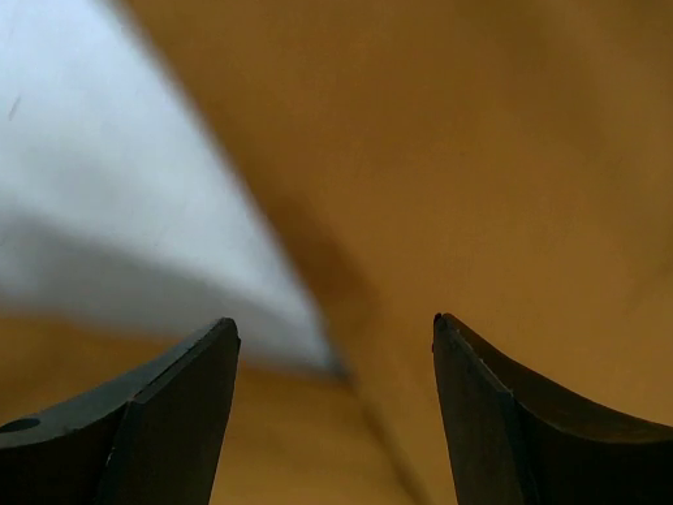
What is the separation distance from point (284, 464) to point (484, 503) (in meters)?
0.142

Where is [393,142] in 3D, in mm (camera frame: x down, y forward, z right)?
(-41, 193, 22)

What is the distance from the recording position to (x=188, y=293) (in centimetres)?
20.5

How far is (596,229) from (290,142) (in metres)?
0.128

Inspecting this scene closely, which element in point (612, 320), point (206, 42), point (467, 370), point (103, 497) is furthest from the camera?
point (612, 320)

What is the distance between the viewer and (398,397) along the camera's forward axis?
0.215 metres

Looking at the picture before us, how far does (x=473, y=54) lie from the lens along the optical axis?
0.614 ft

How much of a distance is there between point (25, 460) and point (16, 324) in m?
0.175

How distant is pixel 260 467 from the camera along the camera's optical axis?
0.713 ft

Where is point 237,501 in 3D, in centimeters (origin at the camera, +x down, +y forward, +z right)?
(10.7, 22.0, -4.2)

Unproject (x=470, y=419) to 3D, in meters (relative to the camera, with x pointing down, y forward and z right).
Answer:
(0.033, 0.101, 0.027)

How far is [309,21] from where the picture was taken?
18.1cm

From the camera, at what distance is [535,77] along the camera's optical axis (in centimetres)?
19.1

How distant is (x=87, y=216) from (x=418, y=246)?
4.98 inches

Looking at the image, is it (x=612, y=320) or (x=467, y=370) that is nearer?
(x=467, y=370)

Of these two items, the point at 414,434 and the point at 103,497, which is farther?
the point at 414,434

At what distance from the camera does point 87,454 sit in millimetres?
67

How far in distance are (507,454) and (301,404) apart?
0.479 feet

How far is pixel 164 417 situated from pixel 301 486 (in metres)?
0.147

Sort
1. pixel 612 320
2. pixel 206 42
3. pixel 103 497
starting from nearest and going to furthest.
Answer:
pixel 103 497 < pixel 206 42 < pixel 612 320

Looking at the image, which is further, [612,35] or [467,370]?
[612,35]

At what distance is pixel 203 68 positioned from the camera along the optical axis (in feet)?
0.603

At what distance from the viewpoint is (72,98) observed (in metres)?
0.186
